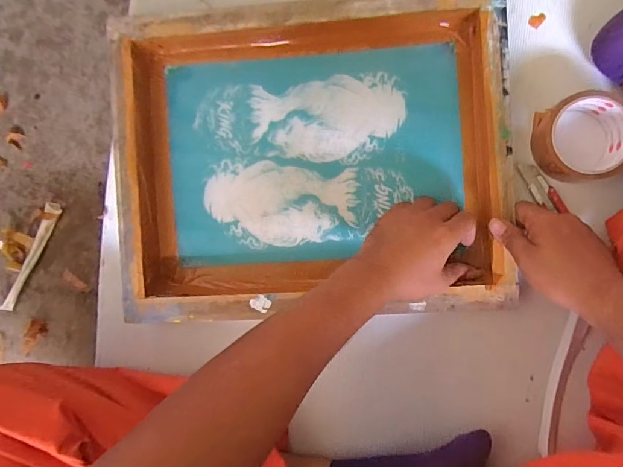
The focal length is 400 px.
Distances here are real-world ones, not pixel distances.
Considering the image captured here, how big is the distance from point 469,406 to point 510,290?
0.528 ft

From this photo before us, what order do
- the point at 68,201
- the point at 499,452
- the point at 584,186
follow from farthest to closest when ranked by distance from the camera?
the point at 68,201, the point at 499,452, the point at 584,186

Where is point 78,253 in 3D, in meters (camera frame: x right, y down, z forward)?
(-0.332, 0.027, 0.624)

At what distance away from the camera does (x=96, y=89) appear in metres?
0.60

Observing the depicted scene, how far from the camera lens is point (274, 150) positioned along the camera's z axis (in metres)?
0.49

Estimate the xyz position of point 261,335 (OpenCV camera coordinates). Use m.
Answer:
(-0.038, 0.082, 0.336)

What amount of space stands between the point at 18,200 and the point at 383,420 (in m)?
0.60

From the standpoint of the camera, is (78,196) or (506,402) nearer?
(506,402)

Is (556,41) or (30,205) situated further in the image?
(30,205)

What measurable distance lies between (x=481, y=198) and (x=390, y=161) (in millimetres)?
116

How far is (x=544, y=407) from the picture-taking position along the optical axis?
0.44 m

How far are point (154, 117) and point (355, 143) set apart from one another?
9.80 inches

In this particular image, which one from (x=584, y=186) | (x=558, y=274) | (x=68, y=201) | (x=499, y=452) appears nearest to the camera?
(x=558, y=274)

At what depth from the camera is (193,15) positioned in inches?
18.12

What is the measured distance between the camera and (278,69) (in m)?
0.47

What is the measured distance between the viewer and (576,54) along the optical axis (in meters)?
0.41

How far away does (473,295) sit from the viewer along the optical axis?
0.42 meters

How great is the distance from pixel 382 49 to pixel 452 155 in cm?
15.1

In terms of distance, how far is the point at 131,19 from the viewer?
1.551 ft

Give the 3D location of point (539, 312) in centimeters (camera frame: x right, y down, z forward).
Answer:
(27.0, 9.3, 44.3)

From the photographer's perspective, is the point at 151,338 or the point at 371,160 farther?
the point at 151,338

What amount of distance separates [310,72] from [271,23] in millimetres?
67

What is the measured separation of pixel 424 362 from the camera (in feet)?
1.61
